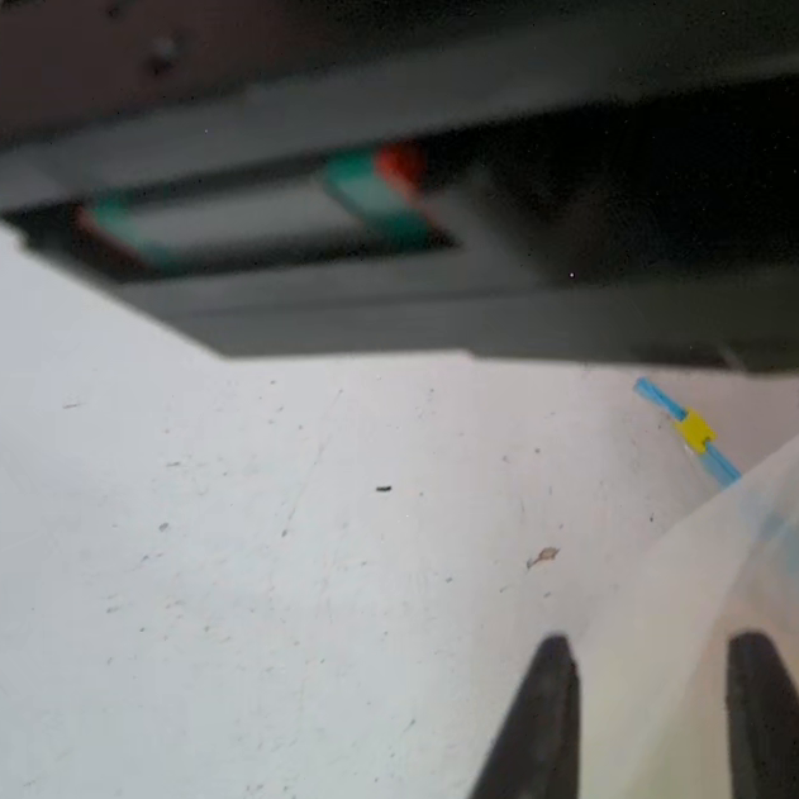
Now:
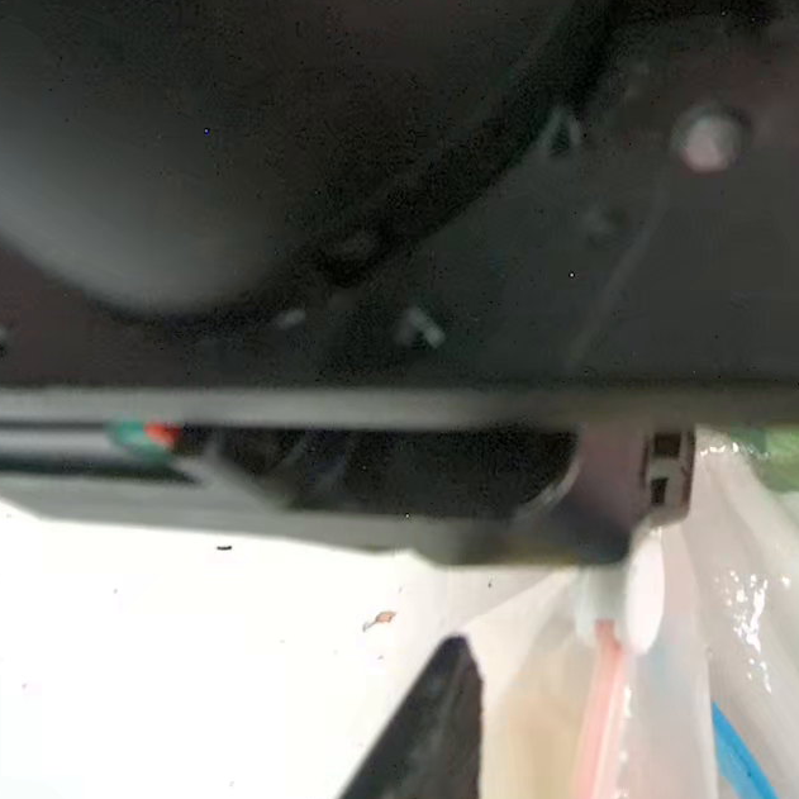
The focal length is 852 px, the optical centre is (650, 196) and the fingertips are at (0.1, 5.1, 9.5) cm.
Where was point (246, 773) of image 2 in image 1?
[424, 713]
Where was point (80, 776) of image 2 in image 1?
[266, 717]
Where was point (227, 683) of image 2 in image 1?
[396, 624]
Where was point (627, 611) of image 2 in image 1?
out of view
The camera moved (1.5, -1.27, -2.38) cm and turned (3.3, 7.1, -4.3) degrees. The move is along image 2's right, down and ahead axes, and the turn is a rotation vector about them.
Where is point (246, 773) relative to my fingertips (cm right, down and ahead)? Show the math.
Same point in image 1: (424, 713)
Lens distortion: small, but non-square pixels can throw off triangulation
Estimated depth ≈ 24.6 cm
Right of the camera ≈ -11.7 cm
Down from the camera ≈ 15.6 cm
Offset = (right, down, depth) - fingertips = (-11.7, 15.6, 24.6) - (0.1, 5.1, 9.5) = (-11.8, 10.5, 15.1) cm
Between the fingers? no
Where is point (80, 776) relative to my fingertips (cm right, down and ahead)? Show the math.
Same point in image 1: (266, 717)
Lens distortion: small, but non-square pixels can throw off triangulation
Estimated depth ≈ 23.0 cm
Right of the camera ≈ -15.4 cm
Down from the camera ≈ 14.7 cm
Offset = (right, down, depth) - fingertips = (-15.4, 14.7, 23.0) - (0.1, 5.1, 9.5) = (-15.5, 9.6, 13.5) cm
Between the fingers? no
